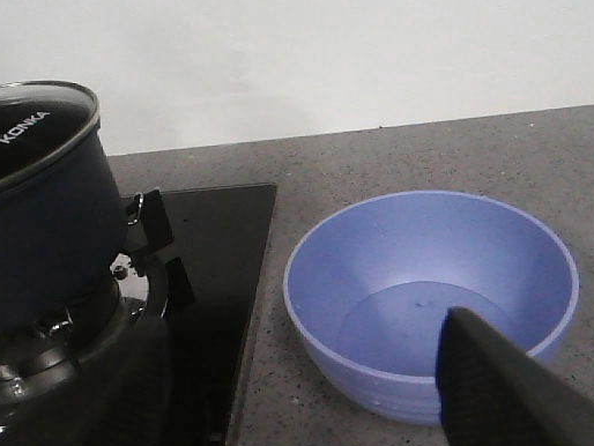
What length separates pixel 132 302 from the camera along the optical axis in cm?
40.5

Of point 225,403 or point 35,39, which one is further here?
point 35,39

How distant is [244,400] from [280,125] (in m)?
0.340

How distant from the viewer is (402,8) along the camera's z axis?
1.735 feet

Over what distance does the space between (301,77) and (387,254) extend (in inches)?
10.44

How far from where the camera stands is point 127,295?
0.411m

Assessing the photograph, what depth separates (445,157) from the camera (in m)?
0.524

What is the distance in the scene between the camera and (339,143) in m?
0.580

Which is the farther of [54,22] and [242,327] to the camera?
[54,22]

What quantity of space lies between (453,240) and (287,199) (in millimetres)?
189

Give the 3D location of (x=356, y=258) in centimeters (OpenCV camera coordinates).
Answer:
(3.9, 2.3, 37.2)

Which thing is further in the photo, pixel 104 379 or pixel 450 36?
pixel 450 36

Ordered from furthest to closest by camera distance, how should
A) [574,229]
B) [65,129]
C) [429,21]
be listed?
[429,21]
[574,229]
[65,129]

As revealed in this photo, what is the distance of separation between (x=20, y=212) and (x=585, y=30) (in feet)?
1.688

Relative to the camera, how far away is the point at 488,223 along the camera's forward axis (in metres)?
0.340

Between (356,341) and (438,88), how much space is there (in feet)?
1.081

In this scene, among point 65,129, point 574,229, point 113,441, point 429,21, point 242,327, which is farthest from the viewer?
point 429,21

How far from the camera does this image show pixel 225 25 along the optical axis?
544 millimetres

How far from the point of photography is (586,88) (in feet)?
1.866

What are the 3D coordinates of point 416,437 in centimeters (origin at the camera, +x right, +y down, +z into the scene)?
(6.2, 11.1, 30.1)

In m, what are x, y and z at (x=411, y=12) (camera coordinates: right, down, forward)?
(0.110, -0.201, 0.531)

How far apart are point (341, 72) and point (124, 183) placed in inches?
9.76

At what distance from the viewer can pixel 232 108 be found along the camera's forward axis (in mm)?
595
